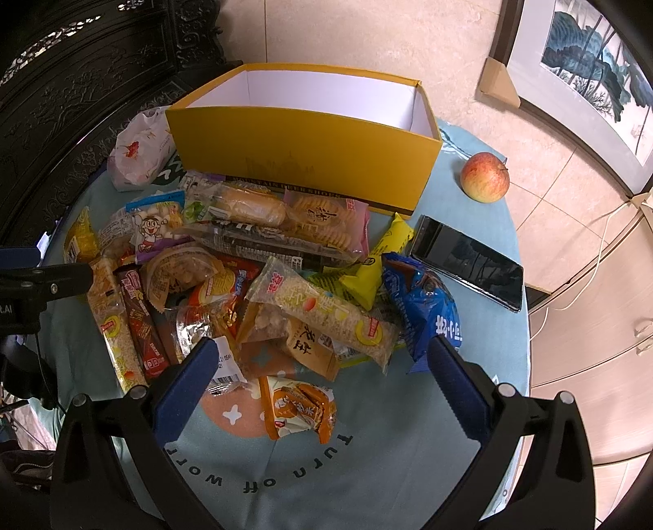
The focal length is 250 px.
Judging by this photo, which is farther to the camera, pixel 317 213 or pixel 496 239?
pixel 496 239

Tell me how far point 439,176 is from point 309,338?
0.327 meters

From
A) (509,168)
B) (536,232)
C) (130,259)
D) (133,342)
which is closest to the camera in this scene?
(133,342)

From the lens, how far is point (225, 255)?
23.8cm

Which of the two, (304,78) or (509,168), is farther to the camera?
(509,168)

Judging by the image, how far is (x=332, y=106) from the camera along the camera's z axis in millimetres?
395

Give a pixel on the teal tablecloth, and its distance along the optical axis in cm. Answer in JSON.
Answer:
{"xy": [380, 461], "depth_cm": 16.4}

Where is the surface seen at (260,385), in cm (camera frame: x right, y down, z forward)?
(-5.6, 10.4, 19.7)

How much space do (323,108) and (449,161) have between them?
0.828 ft

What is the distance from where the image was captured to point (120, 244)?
0.233 metres

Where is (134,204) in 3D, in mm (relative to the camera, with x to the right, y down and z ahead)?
(-200, -66, 204)

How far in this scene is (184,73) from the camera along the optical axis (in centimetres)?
39.1

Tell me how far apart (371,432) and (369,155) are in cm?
26.2

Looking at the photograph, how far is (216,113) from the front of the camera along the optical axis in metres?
0.222

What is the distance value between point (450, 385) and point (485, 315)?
0.672 ft

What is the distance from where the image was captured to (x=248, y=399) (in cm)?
19.1

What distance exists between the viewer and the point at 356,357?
202 mm

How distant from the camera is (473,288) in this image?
25.0cm
